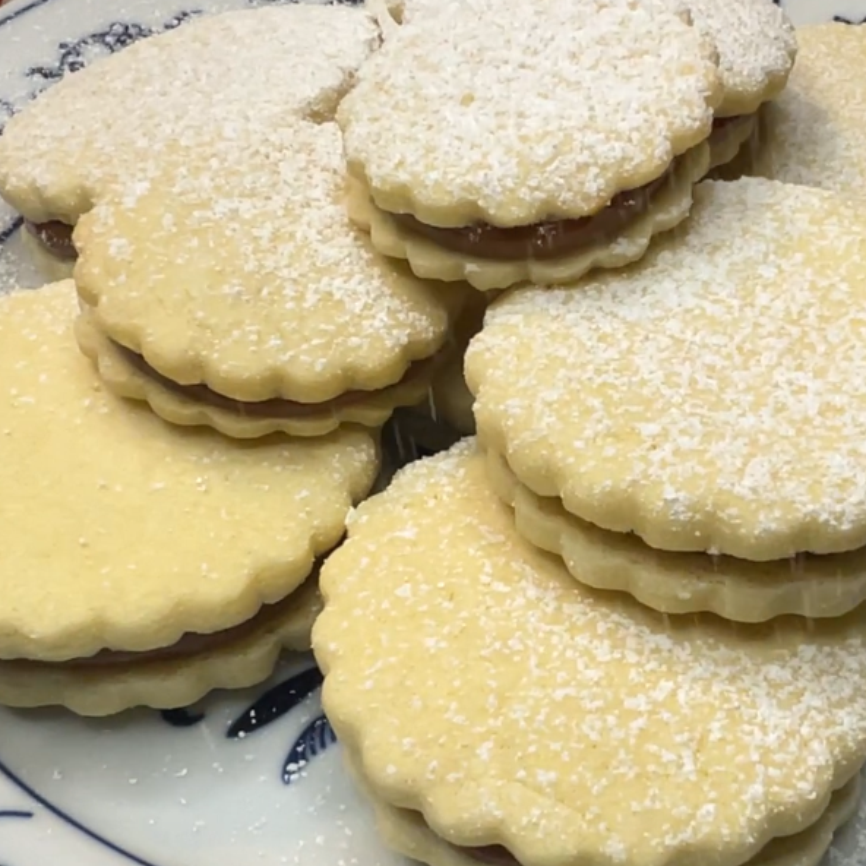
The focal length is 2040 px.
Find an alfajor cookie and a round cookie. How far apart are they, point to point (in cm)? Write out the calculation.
Alfajor cookie: pixel (752, 379), depth: about 22.9 cm
Round cookie: pixel (575, 694), depth: about 22.0 cm
Offset in the image plane: about 4.0 cm
Depth offset = 22.9 - 22.0 = 0.9 cm
Total distance = sqrt(offset in the image plane^2 + depth offset^2) = sqrt(4.0^2 + 0.9^2) = 4.1 cm
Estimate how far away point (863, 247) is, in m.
0.247
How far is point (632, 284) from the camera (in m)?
0.242
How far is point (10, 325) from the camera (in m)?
0.266
